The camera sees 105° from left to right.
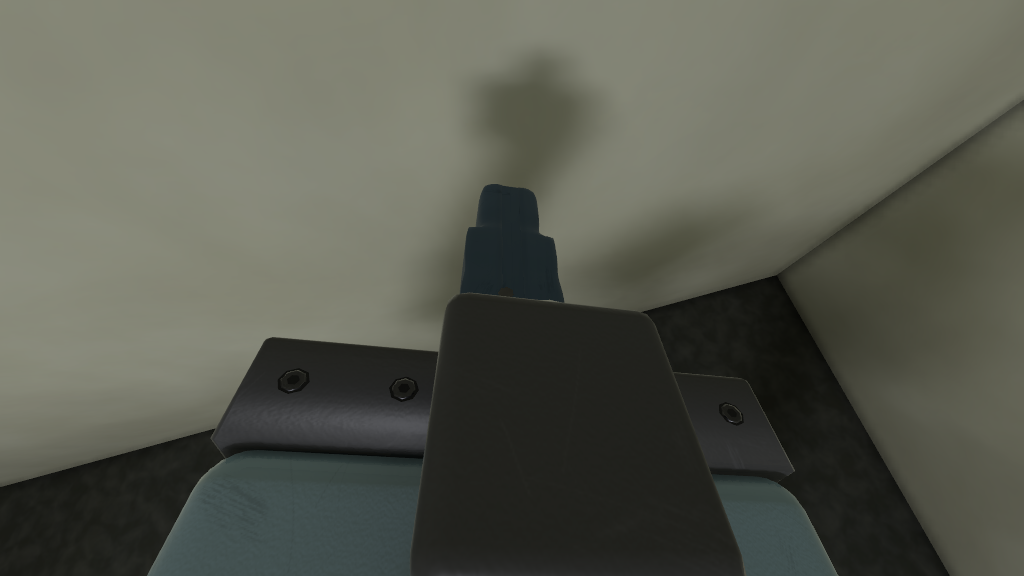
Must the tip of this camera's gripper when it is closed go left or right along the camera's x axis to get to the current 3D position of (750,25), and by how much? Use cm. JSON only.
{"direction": "right", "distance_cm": 21.9}

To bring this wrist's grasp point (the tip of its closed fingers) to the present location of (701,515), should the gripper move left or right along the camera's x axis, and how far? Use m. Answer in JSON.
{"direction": "right", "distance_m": 0.022}

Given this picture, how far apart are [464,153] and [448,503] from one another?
1.344ft

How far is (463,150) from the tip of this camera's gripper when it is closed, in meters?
0.279

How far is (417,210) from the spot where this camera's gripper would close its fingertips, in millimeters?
346

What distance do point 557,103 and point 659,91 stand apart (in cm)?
11.0

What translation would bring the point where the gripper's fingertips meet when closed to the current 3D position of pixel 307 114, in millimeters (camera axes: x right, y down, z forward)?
(-163, -114, 169)

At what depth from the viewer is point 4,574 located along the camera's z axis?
40.65 inches

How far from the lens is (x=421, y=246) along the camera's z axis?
55.2cm

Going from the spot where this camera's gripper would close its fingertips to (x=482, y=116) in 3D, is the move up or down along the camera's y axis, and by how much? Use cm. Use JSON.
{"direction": "up", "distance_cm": 13.3}

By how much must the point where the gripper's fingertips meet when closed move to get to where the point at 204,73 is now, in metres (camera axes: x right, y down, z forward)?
(-0.210, -0.121, 0.120)

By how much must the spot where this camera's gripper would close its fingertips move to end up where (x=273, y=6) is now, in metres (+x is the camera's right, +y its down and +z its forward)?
(-0.147, -0.149, 0.095)

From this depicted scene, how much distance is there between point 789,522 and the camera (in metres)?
0.062

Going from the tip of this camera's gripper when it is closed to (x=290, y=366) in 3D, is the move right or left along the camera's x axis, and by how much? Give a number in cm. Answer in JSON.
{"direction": "left", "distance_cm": 3.4}

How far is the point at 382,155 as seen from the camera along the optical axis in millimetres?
385

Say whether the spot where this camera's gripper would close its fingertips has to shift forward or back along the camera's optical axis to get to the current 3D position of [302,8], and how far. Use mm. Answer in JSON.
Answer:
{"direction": "forward", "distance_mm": 100}

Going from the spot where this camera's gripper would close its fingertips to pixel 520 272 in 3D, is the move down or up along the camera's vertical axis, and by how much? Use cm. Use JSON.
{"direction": "down", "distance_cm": 2.3}

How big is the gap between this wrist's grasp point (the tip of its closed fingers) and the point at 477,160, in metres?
0.293

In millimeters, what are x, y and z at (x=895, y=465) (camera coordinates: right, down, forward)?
(978, 453, 1016)

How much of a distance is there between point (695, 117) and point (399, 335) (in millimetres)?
669
